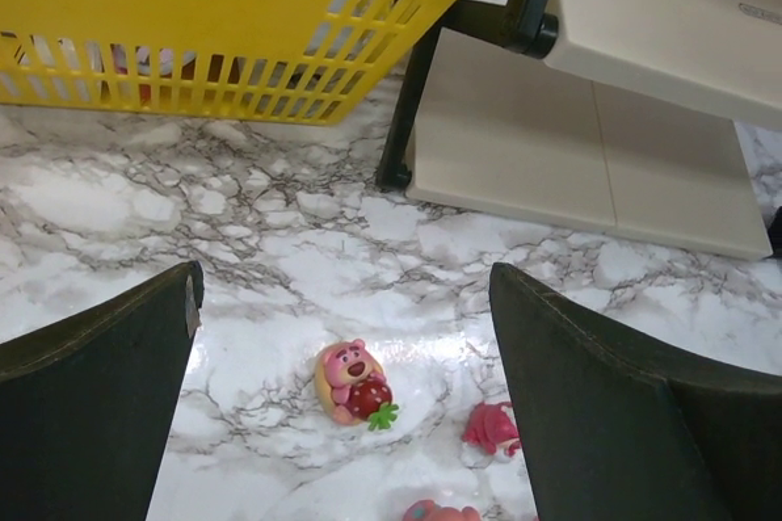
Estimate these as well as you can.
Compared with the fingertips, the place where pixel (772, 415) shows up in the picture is lower.
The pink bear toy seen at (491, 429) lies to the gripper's right.
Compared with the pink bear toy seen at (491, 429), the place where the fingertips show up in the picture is higher.
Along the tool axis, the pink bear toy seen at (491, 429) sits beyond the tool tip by 4 cm.
